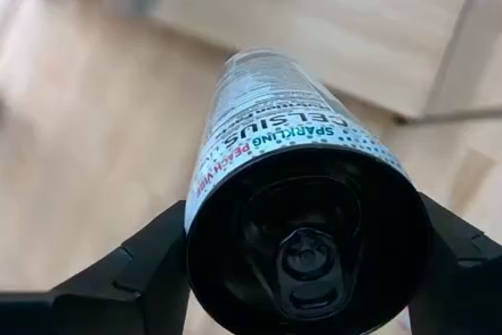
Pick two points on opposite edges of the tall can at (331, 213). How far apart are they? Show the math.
Physical size ≈ 5.3 cm
Edge pixels: (193, 177), (430, 240)
Apparent size = √((430 - 193)² + (240 - 177)²) = 245 px
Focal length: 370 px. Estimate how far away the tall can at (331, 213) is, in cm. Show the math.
Distance = focal length × physical size / apparent size = 370 × 5.3 / 245 = 8.0 cm
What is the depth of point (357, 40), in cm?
34.4
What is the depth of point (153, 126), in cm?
38.2
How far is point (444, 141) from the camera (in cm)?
39.1
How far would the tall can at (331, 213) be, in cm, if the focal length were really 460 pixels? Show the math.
Distance = focal length × physical size / apparent size = 460 × 5.3 / 245 = 10.0 cm
